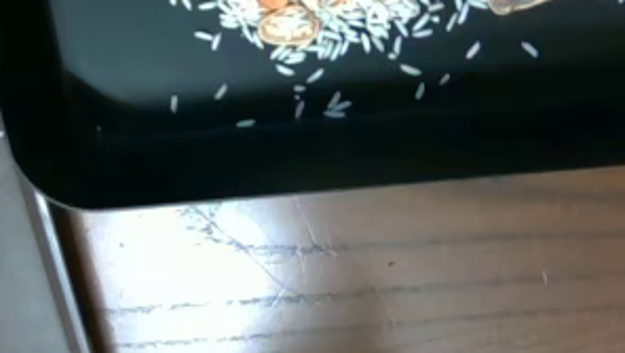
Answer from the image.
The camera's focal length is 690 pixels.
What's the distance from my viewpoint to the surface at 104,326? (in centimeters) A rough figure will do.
Maybe 28 centimeters.

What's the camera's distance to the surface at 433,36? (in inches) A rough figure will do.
I'd estimate 9 inches.

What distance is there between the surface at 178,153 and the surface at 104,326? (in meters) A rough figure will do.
Around 0.09 meters, point to point.

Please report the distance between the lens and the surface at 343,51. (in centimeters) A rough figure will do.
24 centimeters or so.

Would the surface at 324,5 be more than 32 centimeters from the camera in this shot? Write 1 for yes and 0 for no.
0

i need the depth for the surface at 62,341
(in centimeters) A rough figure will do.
28 centimeters, roughly.

